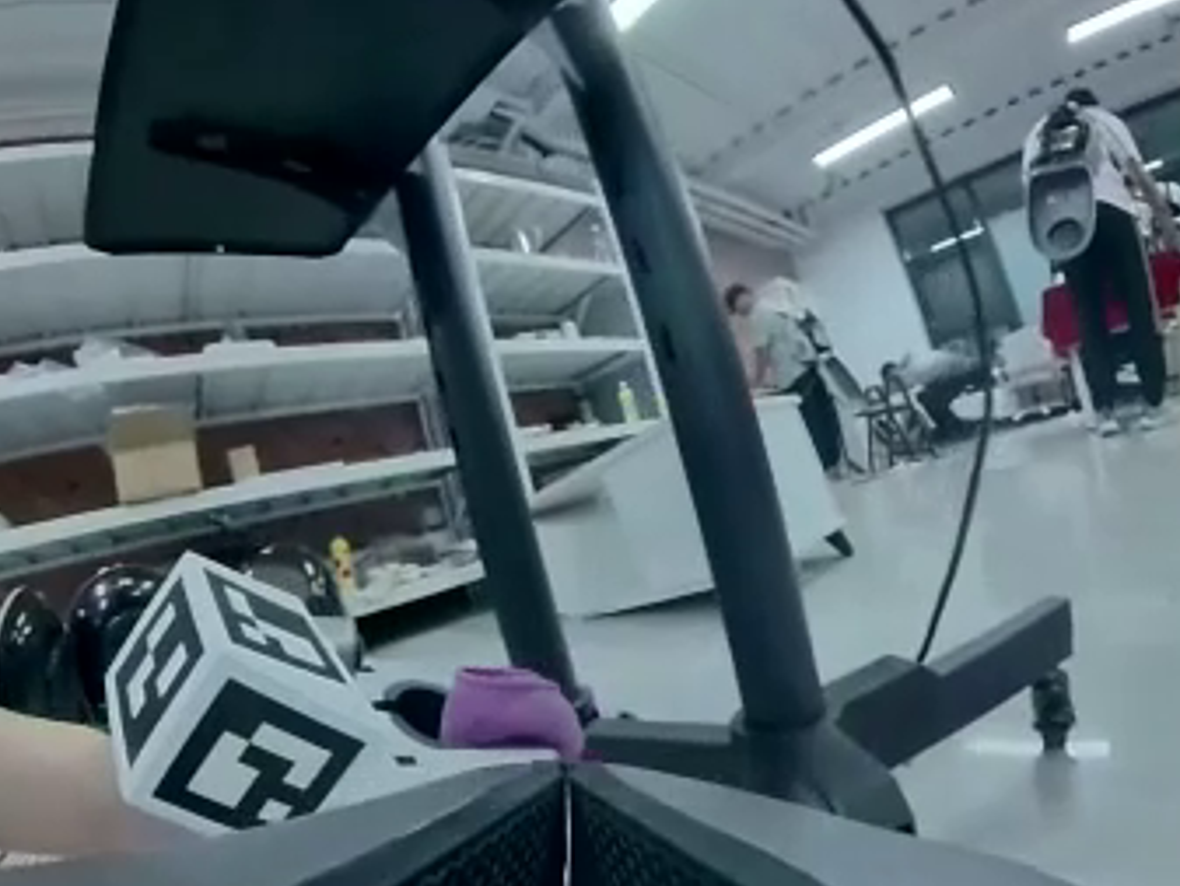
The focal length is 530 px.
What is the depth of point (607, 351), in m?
2.612
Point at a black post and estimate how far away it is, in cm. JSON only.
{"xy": [460, 337], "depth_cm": 41.7}
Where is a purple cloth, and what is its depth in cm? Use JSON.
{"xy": [498, 705], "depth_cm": 25.2}
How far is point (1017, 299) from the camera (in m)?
4.358
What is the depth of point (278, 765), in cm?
14.4
